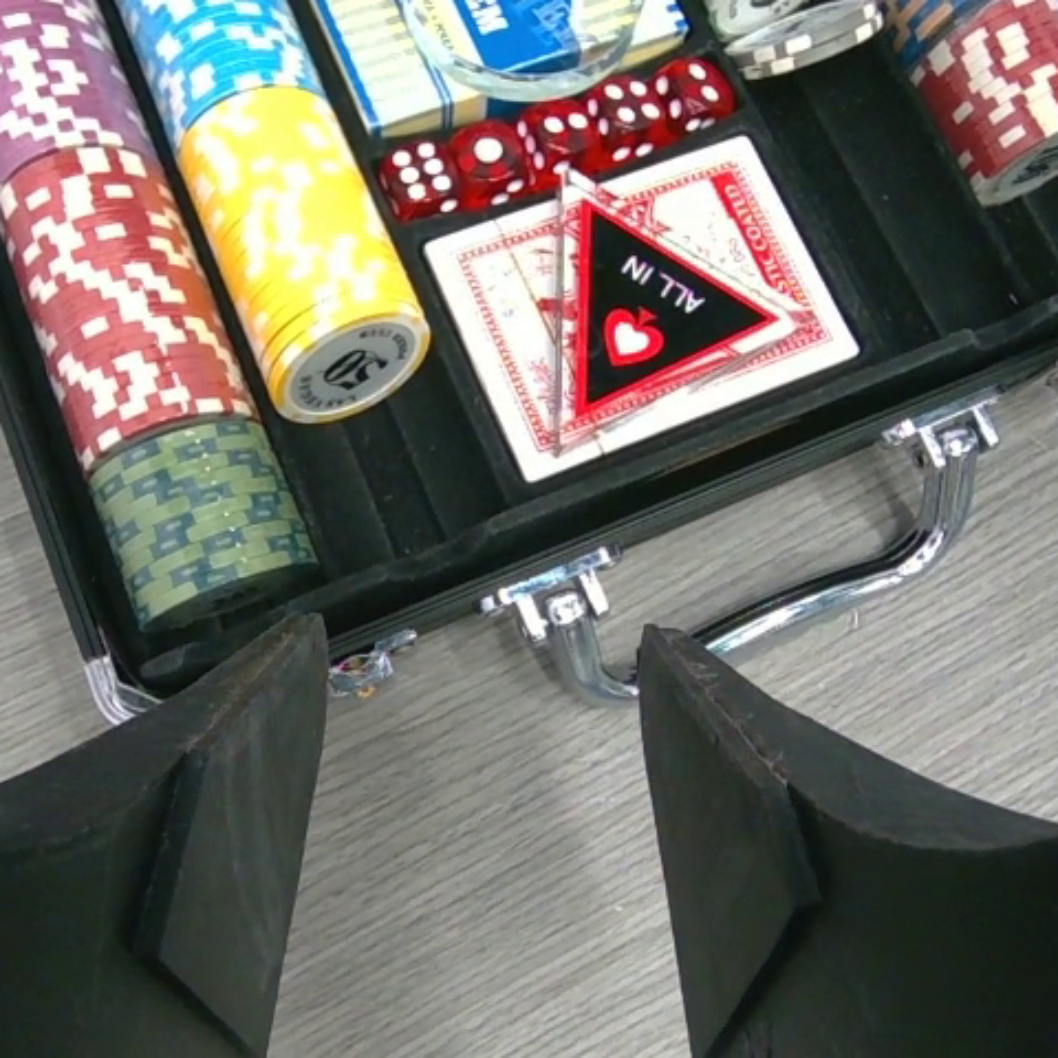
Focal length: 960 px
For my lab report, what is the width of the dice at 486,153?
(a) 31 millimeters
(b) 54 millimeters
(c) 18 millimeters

(c)

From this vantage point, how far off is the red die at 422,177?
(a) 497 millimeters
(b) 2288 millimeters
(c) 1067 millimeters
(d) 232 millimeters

(d)

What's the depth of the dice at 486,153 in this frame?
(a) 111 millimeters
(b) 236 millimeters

(b)

